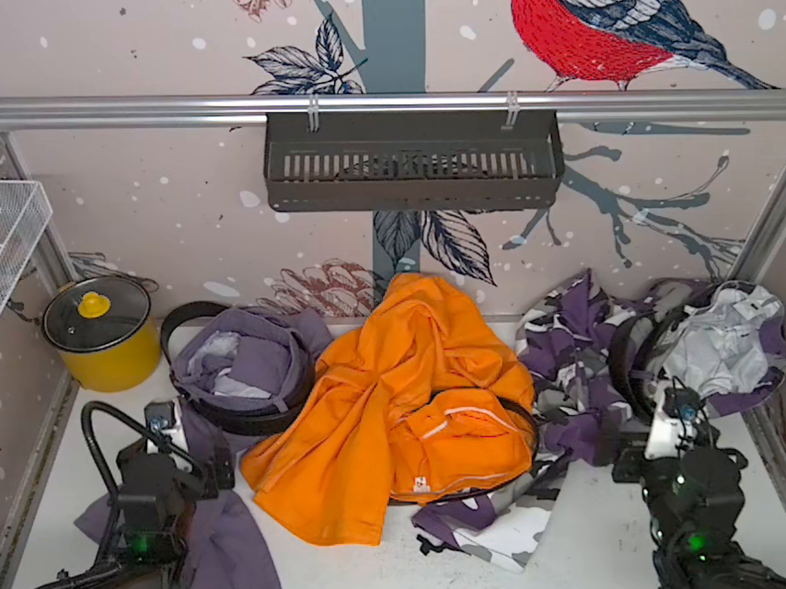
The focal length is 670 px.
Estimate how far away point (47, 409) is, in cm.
117.2
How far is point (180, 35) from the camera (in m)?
0.898
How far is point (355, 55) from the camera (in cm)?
93.0
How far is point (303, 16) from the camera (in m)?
0.884
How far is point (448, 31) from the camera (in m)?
0.902
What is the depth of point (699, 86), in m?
0.946
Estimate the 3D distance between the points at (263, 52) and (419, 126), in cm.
23.6
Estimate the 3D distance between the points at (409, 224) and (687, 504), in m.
0.645
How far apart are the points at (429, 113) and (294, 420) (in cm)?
48.8
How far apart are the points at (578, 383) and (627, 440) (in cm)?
25.3
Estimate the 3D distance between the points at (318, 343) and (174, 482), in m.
0.464
